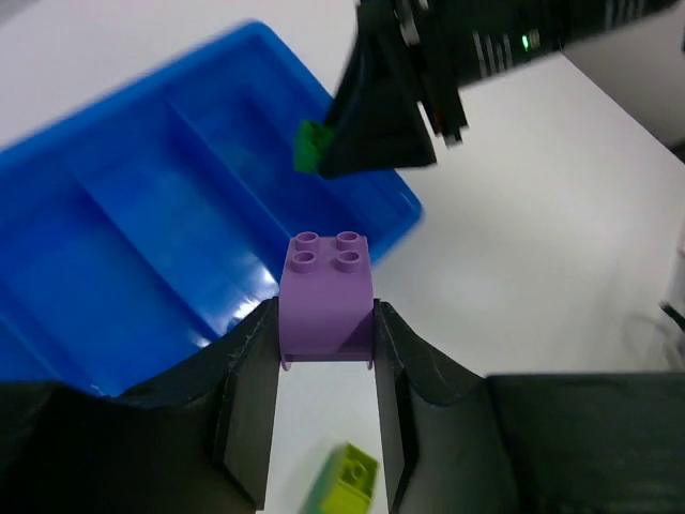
the depth at the purple brick at (329, 295) in inches? Leave out the unit.
Answer:
5.5
How big is the green brick at (310, 147) along its longest side in inches? Leave out the unit.
Answer:
1.4
